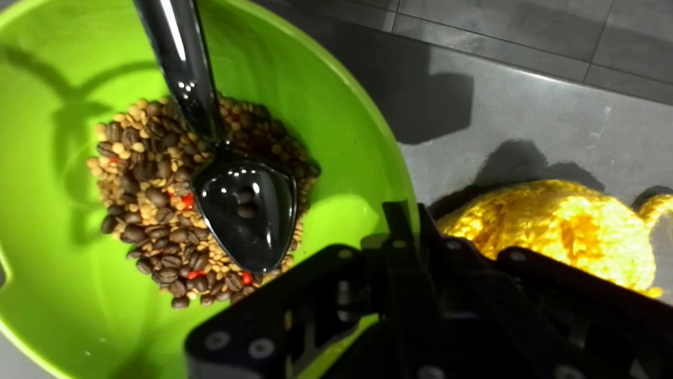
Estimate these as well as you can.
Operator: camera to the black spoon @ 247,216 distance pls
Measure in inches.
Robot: It's about 7.6 in away.
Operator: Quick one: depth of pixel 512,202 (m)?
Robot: It's about 0.233 m away.
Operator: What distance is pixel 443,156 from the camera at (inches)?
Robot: That's 9.8 in.
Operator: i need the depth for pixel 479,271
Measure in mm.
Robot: Approximately 105 mm.
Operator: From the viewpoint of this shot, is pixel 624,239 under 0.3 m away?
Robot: yes
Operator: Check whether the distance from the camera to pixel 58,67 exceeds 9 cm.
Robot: yes
